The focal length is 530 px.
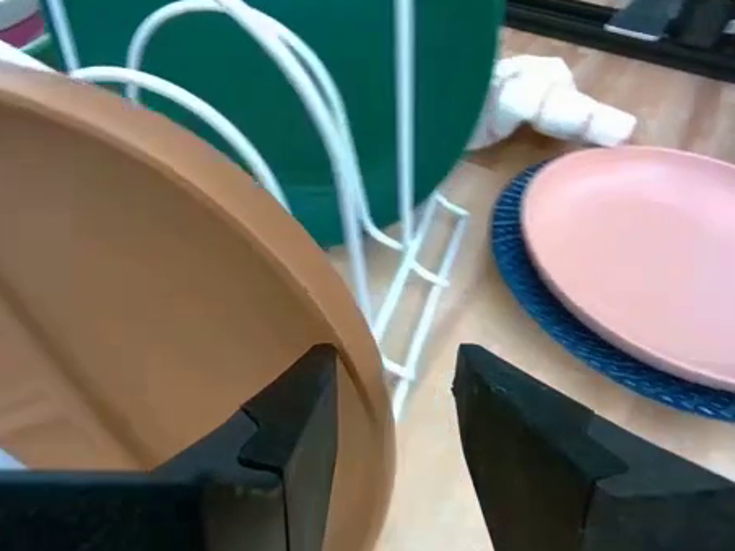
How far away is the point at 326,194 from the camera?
33.0cm

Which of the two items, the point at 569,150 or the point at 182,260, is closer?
the point at 182,260

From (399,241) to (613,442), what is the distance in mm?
287

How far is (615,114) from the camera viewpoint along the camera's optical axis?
0.369 meters

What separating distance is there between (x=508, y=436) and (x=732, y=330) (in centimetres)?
30.1

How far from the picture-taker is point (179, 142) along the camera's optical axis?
0.105 meters

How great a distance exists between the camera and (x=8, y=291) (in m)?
0.146

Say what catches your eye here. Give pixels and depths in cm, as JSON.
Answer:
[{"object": "blue dark-rimmed dish", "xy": [591, 348], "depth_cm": 26.6}]

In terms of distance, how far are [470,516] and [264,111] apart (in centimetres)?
24.1

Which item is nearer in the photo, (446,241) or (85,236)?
(85,236)

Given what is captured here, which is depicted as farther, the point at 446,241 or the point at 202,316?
the point at 446,241

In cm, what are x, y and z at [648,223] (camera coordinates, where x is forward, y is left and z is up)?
(36.9, -19.0, 3.5)

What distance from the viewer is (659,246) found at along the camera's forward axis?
0.356 m

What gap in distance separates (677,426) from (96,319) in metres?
0.266

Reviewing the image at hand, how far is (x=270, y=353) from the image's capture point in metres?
0.136

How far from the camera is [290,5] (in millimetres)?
262

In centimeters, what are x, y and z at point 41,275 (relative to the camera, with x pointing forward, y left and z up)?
(14.3, 9.3, 0.0)

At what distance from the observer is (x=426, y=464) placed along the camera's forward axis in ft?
0.796
